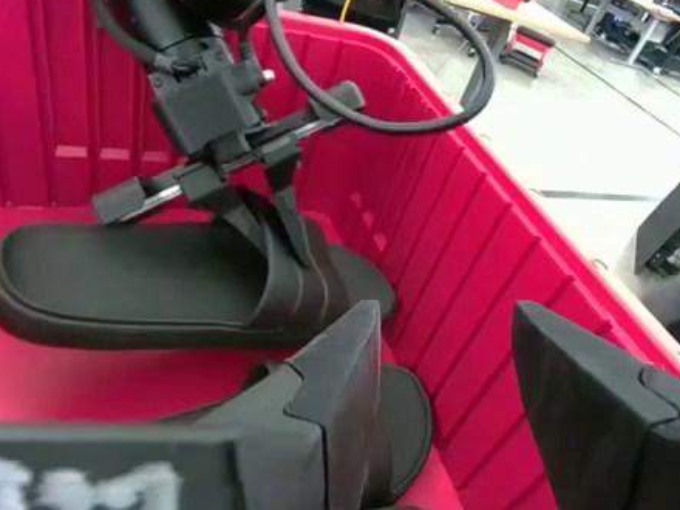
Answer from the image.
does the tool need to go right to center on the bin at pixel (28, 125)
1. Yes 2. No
2. No
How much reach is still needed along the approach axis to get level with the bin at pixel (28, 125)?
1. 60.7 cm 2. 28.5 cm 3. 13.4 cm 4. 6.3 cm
2. 28.5 cm
